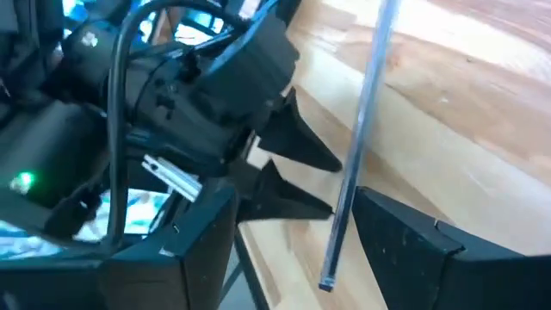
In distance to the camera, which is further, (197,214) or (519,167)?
(519,167)

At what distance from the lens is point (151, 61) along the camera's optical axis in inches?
5.95

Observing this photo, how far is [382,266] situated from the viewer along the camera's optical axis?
0.086m

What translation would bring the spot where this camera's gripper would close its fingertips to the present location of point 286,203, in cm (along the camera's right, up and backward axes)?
(-0.2, -1.5, -8.7)

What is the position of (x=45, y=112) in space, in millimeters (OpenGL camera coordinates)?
(-113, 21, -136)

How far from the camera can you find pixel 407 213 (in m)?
0.081

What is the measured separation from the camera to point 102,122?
0.481ft

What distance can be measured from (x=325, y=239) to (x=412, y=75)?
0.142 meters

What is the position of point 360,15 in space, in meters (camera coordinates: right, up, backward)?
(0.079, 0.127, -0.251)

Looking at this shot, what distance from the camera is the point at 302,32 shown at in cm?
31.5

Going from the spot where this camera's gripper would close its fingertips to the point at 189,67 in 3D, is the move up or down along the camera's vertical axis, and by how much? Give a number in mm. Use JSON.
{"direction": "up", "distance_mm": 67}

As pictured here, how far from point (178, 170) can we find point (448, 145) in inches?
6.32

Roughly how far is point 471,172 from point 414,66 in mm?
86

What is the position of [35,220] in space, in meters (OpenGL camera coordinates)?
(-0.108, -0.029, -0.125)

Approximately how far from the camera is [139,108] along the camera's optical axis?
14.3 cm

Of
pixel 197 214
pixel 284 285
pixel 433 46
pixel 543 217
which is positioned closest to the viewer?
pixel 197 214

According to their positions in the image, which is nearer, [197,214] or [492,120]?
[197,214]

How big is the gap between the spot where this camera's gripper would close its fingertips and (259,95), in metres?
0.067

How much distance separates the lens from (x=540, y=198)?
5.17 inches

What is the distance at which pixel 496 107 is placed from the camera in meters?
0.153

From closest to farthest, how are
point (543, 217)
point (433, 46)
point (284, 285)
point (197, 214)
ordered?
point (197, 214) → point (543, 217) → point (433, 46) → point (284, 285)

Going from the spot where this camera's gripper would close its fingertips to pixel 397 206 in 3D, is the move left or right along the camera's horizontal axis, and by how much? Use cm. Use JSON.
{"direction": "right", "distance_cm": 2.8}

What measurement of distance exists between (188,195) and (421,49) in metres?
0.185

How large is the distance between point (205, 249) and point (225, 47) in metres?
0.127

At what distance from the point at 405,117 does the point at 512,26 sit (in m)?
0.074

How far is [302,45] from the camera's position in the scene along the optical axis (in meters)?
0.310
